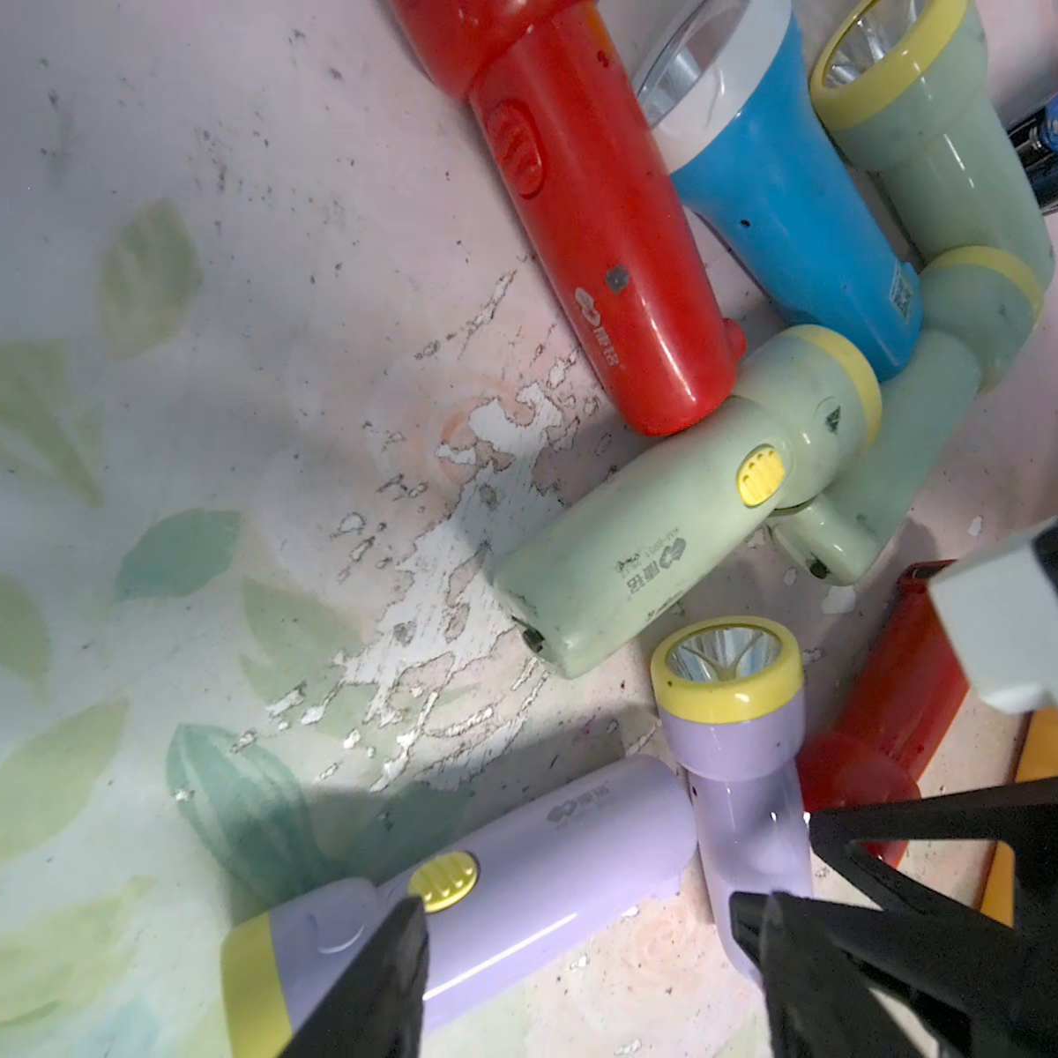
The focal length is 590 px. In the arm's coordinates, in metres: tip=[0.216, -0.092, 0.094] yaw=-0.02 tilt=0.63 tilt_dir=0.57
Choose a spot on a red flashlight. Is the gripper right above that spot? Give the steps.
Red flashlight: at (522, 56)
Going straight down, the gripper lands at: (440, 721)
Gap right in the picture ≈ 0.012 m
Gap up in the picture ≈ 0.144 m
Picture right, in the arm's axes = (cos(yaw), sin(yaw)) = (cos(-0.02), sin(-0.02)) = (1.000, -0.020)
Picture up, in the arm's axes = (-sin(yaw), cos(yaw)) = (0.020, 1.000)
Move = gap right × picture right + gap up × picture up = 0.012 × (1.000, -0.020) + 0.144 × (0.020, 1.000) = (0.015, 0.144) m
Target = tip + move = (0.216, -0.092) + (0.015, 0.144) = (0.231, 0.052) m
Distance to move = √(0.015² + 0.144²) = 0.145 m
Lined up (within 0.02 m)? 0.145 ≥ 0.02, so no
